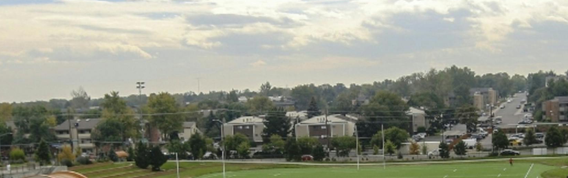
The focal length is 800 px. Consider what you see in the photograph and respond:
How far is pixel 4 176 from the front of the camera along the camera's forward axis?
2920 inches

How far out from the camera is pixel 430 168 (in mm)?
75915

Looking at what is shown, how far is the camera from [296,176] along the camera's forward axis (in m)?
73.9

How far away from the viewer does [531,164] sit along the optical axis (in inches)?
2945

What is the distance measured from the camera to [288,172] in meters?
79.0
